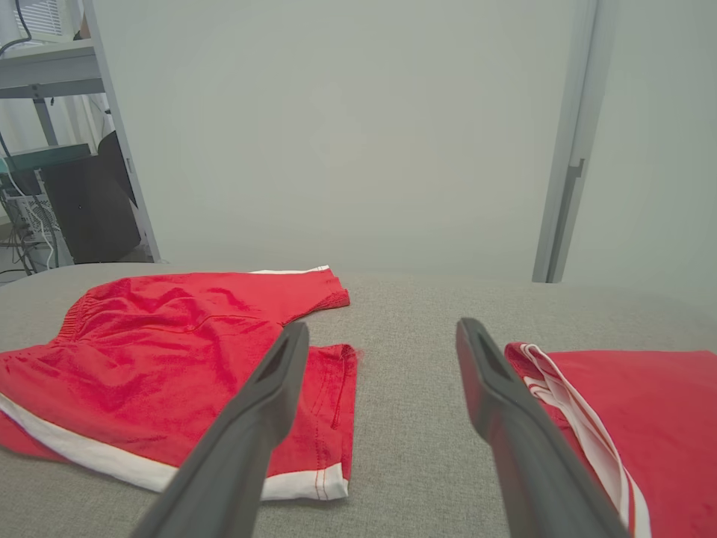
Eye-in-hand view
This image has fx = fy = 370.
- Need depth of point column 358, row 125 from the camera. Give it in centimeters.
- ~80.3 cm
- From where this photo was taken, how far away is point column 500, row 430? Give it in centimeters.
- ~7.4 cm
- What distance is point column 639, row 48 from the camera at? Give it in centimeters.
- ~63.9 cm
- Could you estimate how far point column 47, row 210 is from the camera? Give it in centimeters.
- ~145.7 cm
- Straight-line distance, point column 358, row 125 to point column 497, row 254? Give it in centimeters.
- ~41.6 cm
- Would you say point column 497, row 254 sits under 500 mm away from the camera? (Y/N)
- N
